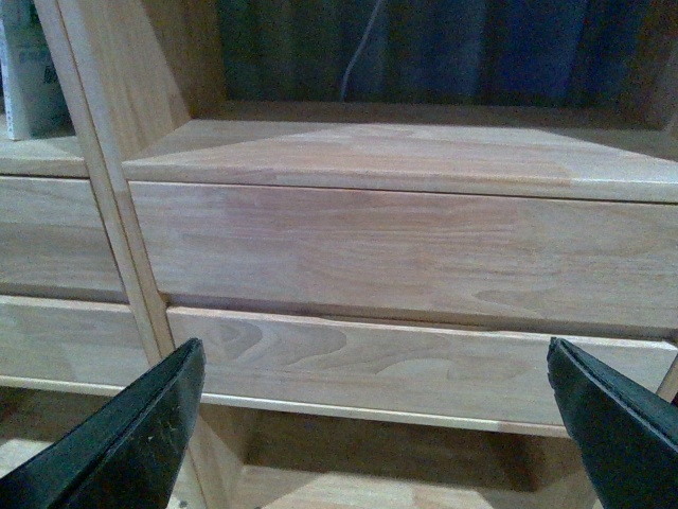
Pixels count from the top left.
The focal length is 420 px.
Checking: how far is the spot at pixel (x=624, y=278) from my camera right now? I need it in cm. A rough figure will do. Write numbers in words.
Answer:
Thirty-nine centimetres
Is the spot at pixel (x=302, y=387) less than 21 centimetres out from the lens? Answer yes or no.
Answer:
No
Roughly how far is the spot at pixel (x=527, y=362) from the spot at pixel (x=624, y=278) in the actual scene? I need it in cm. A rough figure will do. Write numbers in words.
Answer:
Thirteen centimetres
How far off is the spot at pixel (x=72, y=53) from the spot at pixel (x=463, y=80)? I need it in cm. A rough figure will do. Write numbers in words.
Answer:
Fifty-four centimetres
Estimate the true distance between the spot at pixel (x=311, y=296) and the spot at pixel (x=59, y=55). I need it in cm. A rough figure will do. Write numbers in words.
Answer:
Thirty centimetres
Estimate the camera's range to the spot at pixel (x=463, y=80). I need it in cm. A rough figure will do. Write numbers in words.
Answer:
Sixty-seven centimetres
